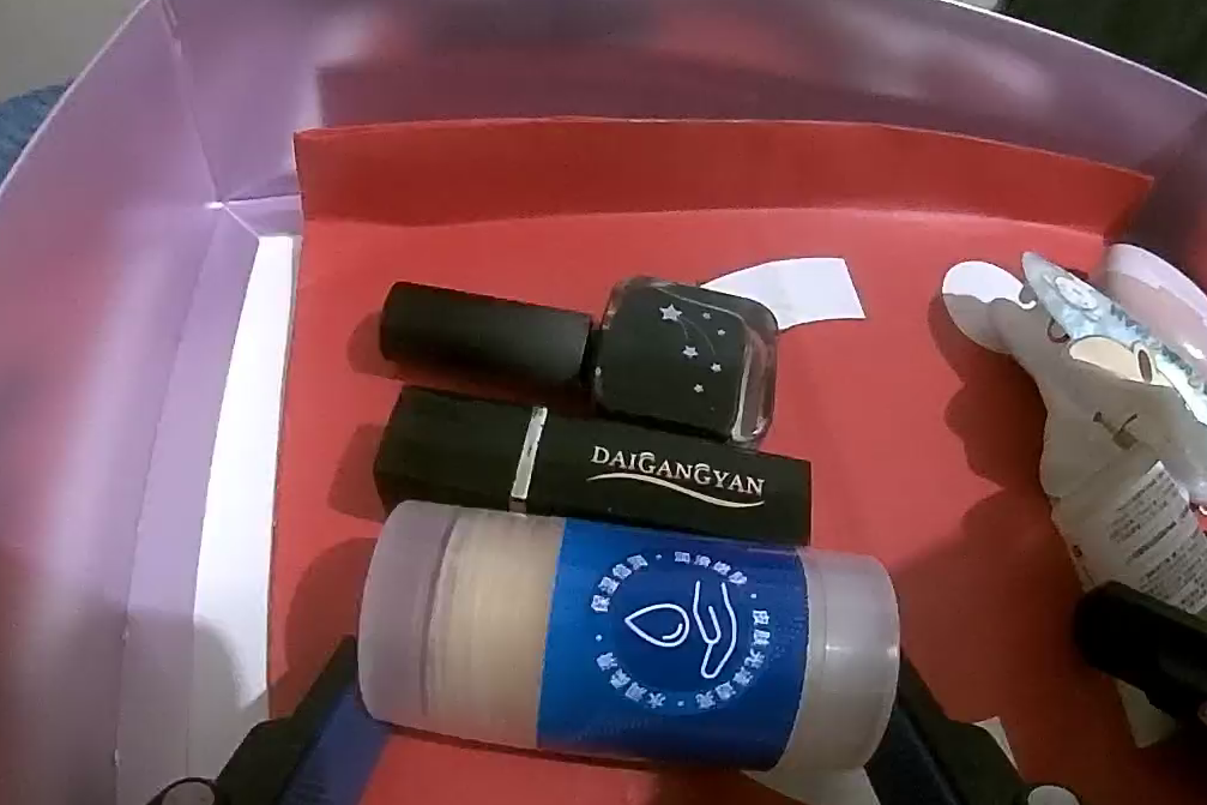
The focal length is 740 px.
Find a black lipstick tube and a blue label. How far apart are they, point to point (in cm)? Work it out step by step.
Black lipstick tube: at (599, 478), depth ≈ 12.3 cm
Blue label: at (629, 641), depth ≈ 9.4 cm
Offset across the image ≈ 2.1 cm
Depth offset = 12.3 − 9.4 = 2.9 cm
Distance = √(offset across the image² + depth offset²) = √(2.1² + 2.9²) = 3.6 cm
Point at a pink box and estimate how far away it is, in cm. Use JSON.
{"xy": [743, 40], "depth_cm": 15.4}
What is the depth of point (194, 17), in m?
0.12
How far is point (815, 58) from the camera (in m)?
0.16
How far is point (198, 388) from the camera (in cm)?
14.4
